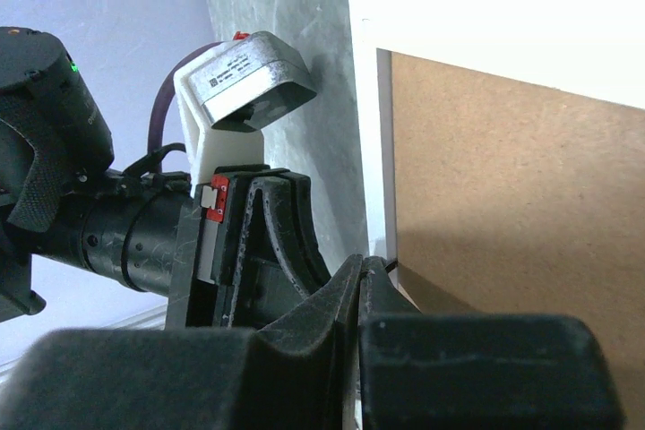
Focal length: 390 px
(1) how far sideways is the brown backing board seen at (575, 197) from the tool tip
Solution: 1.6 in to the right.
